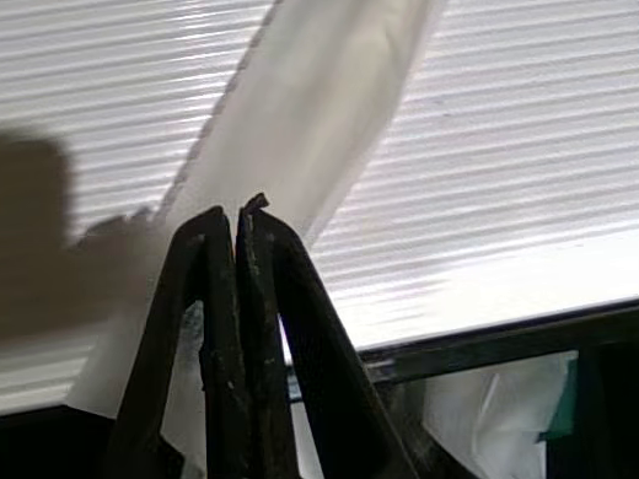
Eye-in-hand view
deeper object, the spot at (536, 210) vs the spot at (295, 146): The spot at (536, 210).
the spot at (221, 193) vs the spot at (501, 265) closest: The spot at (221, 193).
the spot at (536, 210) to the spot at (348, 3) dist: 7 centimetres.
